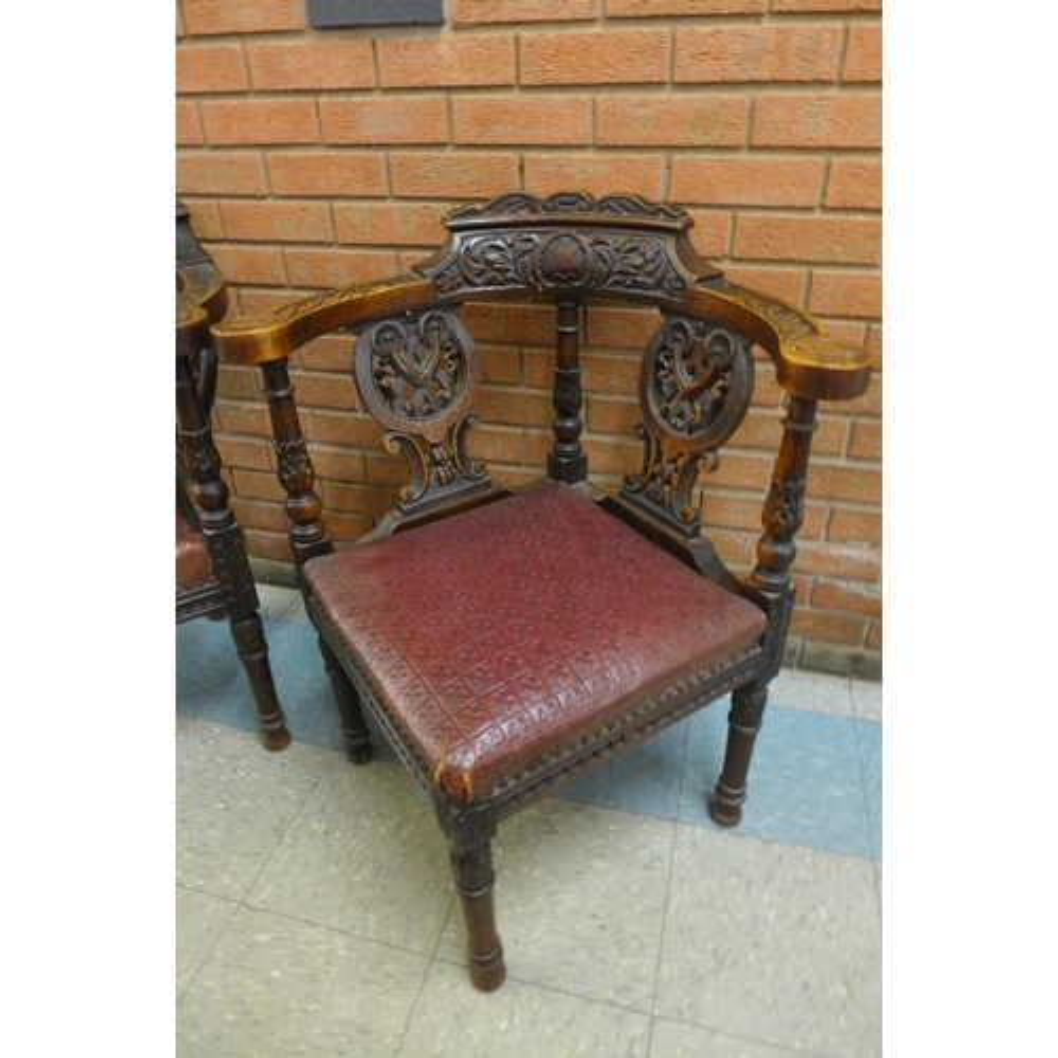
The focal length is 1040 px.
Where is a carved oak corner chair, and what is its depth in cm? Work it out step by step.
Position in the image: (557, 555)
Edges: (475, 980), (602, 199)
Size in pixels = √((602 − 475)² + (980 − 199)²) = 791 px
Physical size ≈ 95.3 cm
Depth = focal length × physical size ÷ size in pixels = 1040 × 95.3 ÷ 791 = 125.3 cm
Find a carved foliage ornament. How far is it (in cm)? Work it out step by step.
Position in the image: (563, 263)
Edges: (449, 263), (673, 265)
Size in pixels = √((673 − 449)² + (265 − 263)²) = 224 px
Physical size ≈ 28.8 cm
Depth = focal length × physical size ÷ size in pixels = 1040 × 28.8 ÷ 224 = 133.7 cm
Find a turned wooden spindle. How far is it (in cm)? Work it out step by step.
Position in the image: (777, 602)
Edges: (726, 826), (807, 403)
Size in pixels = √((807 − 726)² + (826 − 403)²) = 431 px
Physical size ≈ 50.1 cm
Depth = focal length × physical size ÷ size in pixels = 1040 × 50.1 ÷ 431 = 120.9 cm
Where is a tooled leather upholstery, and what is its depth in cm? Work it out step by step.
Position in the image: (521, 627)
Edges: (343, 640), (762, 614)
Size in pixels = √((762 − 343)² + (640 − 614)²) = 420 px
Physical size ≈ 48.1 cm
Depth = focal length × physical size ÷ size in pixels = 1040 × 48.1 ÷ 420 = 119.1 cm
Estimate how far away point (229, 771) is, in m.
1.541
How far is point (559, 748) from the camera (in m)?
1.124
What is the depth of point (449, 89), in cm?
139.8
